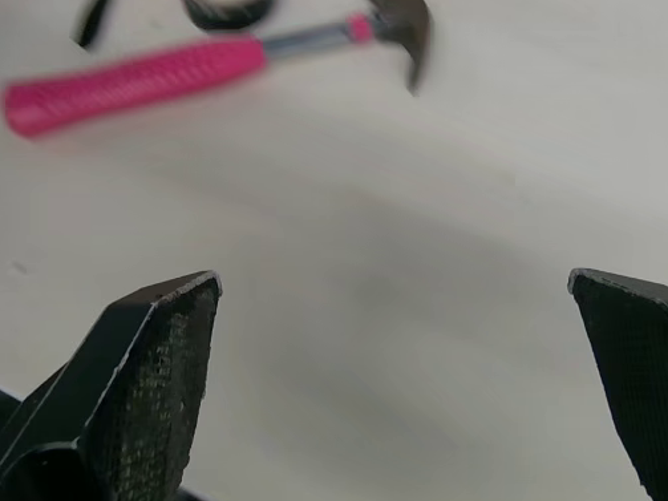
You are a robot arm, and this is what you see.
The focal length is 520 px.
How far is point (x=122, y=477) located from point (x=408, y=149) (centimeters)? Answer in a sentence.
It comes to 16.4 centimetres.
Farther one, point (x=175, y=299) or point (x=438, y=7)? Answer in a sentence.
Point (x=438, y=7) is farther.
Using depth, how far is point (x=175, y=299) from point (x=29, y=117) (centimeters)? Tell me briefly.
About 16.1 centimetres, straight-line.
Distance, point (x=291, y=7) to point (x=438, y=7) (centimeters)? Answer in a sentence.
It comes to 6.9 centimetres.
